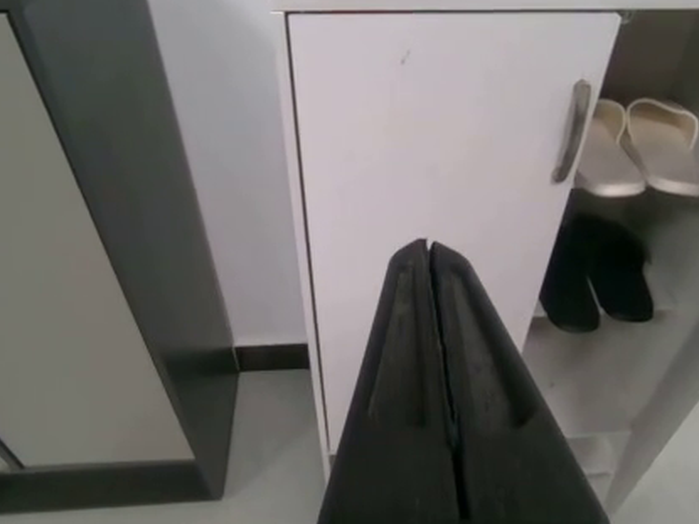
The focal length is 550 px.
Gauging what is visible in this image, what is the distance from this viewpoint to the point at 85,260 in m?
0.51

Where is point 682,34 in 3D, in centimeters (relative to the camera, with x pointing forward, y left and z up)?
(63.5, -39.7, 27.0)

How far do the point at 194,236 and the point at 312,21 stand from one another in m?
0.45

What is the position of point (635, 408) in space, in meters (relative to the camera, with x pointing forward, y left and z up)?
(0.749, -0.408, -0.209)

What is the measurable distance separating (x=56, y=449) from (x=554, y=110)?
2.303 feet

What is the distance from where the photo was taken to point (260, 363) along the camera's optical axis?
1001mm

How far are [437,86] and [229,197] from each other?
0.44 metres

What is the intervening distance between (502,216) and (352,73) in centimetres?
18.5

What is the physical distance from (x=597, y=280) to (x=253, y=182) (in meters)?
0.47

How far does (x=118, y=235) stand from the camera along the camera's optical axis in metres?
0.52

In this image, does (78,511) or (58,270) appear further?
(78,511)

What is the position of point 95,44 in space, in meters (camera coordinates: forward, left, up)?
(0.486, 0.214, 0.184)

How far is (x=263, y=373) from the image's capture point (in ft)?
3.29

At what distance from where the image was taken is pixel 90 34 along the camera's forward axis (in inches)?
18.73

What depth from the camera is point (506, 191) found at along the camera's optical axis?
1.540 feet

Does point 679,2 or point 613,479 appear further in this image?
point 613,479

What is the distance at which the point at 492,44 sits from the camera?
0.39 m

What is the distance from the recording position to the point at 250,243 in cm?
83.7

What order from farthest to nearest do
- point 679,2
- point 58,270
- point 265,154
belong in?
point 265,154
point 58,270
point 679,2

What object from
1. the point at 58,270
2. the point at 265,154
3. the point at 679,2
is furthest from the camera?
the point at 265,154

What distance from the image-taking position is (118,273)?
0.53 m

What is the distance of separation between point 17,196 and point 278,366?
1.996 ft

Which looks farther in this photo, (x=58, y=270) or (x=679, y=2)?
(x=58, y=270)
